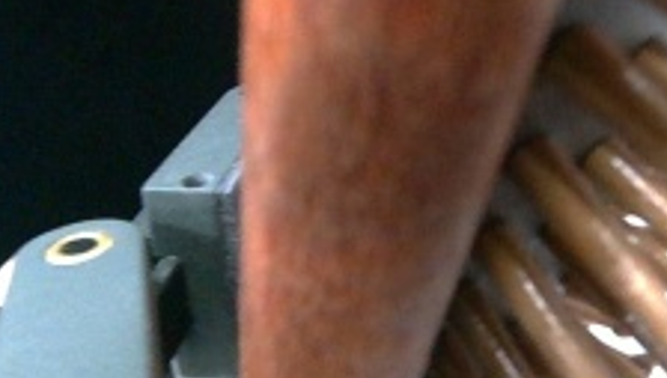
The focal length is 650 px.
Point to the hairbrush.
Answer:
(397, 114)

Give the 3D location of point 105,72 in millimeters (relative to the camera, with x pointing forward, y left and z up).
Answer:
(1160, 376, 199)

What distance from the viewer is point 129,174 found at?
124.0cm

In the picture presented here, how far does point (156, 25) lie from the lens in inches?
45.59

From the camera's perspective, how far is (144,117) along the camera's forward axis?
121.0cm

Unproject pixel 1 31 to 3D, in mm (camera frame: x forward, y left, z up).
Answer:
(1079, 502, 246)

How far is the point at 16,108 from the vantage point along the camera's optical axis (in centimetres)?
113.2

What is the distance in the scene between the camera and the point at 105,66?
3.796ft

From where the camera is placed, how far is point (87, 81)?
3.792ft

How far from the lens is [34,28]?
1095mm

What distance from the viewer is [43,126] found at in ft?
3.798
